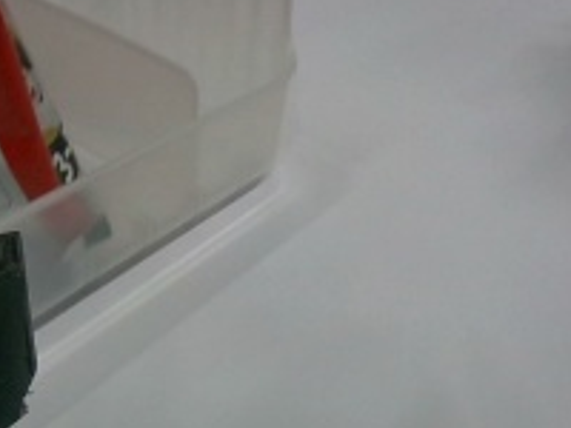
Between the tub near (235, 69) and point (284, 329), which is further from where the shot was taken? the tub near (235, 69)
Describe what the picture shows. A blurry close-up shows part of a translucent plastic container with a red item and a dark printed item inside, resting on a plain white surface, with a dark object at the left edge.
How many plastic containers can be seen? There is one plastic container.
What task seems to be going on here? The gripper may be putting something into the container or taking something out, but the photo doesn't make it clear which.
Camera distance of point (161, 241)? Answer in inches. 9.3 inches
